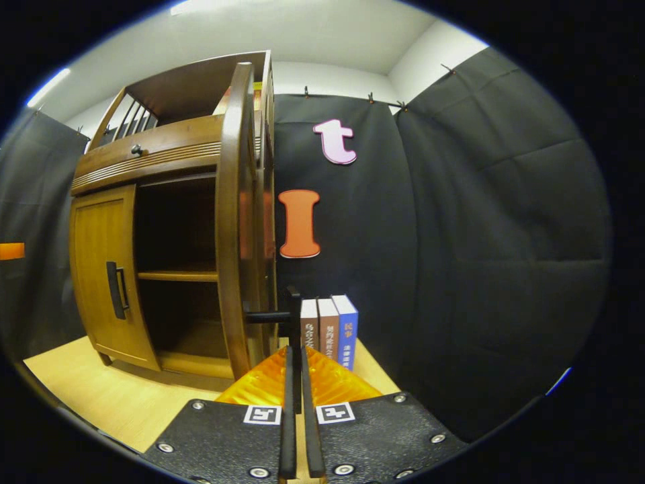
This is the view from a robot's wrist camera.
Could you estimate how far the point at (443, 159) is from the camera? Measure in inches. approximately 31.6 inches
what depth is the point at (367, 204) at
Measure in inches. approximately 37.8 inches
What's the as-the-crow-flies distance from the point at (367, 204) to the point at (434, 275)? Measure in inches. approximately 18.9 inches
Give an estimate of the distance between the point at (443, 159) and the point at (423, 257). Measure in inches. approximately 20.7 inches
Depth estimate for the point at (414, 177), please. Measure in inches. approximately 39.0 inches
